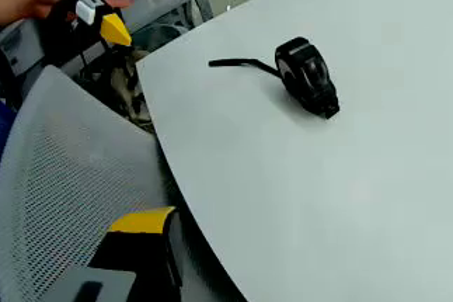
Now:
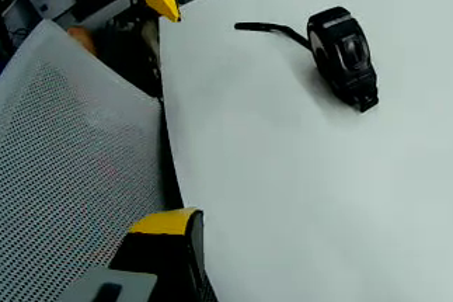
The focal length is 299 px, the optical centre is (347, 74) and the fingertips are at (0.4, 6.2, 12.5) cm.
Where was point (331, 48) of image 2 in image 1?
[298, 70]
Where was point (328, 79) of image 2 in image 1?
[297, 96]
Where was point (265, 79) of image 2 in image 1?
[242, 105]
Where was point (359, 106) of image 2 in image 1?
[324, 114]
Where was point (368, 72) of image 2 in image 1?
[328, 86]
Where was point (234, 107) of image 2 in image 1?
[221, 131]
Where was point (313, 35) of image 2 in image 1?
[281, 62]
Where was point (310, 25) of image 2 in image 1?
[278, 55]
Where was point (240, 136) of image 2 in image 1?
[230, 154]
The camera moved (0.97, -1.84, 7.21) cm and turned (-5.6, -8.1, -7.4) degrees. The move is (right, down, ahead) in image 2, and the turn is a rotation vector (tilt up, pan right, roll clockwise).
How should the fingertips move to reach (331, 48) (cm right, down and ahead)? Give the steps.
In image 1: (298, 70)
Lens distortion: too large to triangulate
Estimated depth ≈ 29.1 cm
Right of the camera = (x − centre x) × depth / focal length = (331 − 347) × 29.1 / 299 = -1.6 cm
Down from the camera = (y − centre y) × depth / focal length = (48 − 74) × 29.1 / 299 = -2.5 cm
From the fingertips = (right, down, depth) − fingertips = (-1.6, -2.5, 29.1) − (0.4, 6.2, 12.5) = (-2.0, -8.7, 16.6) cm
If I closed now, would that point be between the fingertips? no
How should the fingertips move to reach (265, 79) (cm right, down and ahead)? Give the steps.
In image 1: (242, 105)
Lens distortion: too large to triangulate
Estimated depth ≈ 36.3 cm
Right of the camera ≈ -10.2 cm
Down from the camera ≈ 0.6 cm
From the fingertips = (right, down, depth) − fingertips = (-10.2, 0.6, 36.3) − (0.4, 6.2, 12.5) = (-10.6, -5.6, 23.8) cm
If I closed now, would that point be between the fingertips? no
